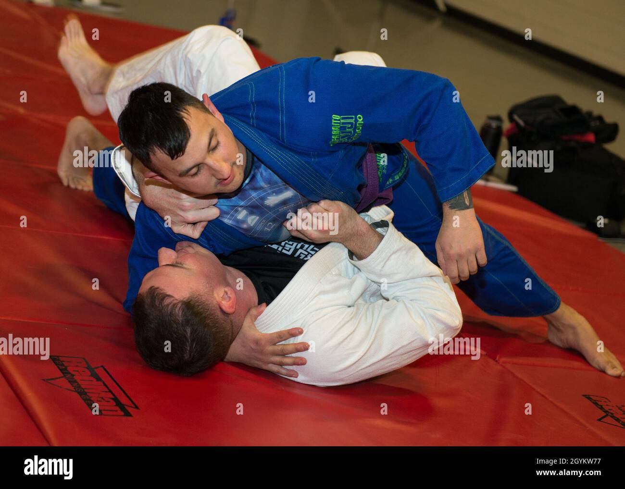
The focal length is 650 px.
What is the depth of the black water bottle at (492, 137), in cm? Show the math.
Endpoints: (499, 115), (488, 152)
Physical size ≈ 28.5 cm
Apparent size = √((499 - 488)² + (152 - 115)²) = 39 px
Depth = focal length × physical size / apparent size = 650 × 28.5 / 39 = 475.0 cm
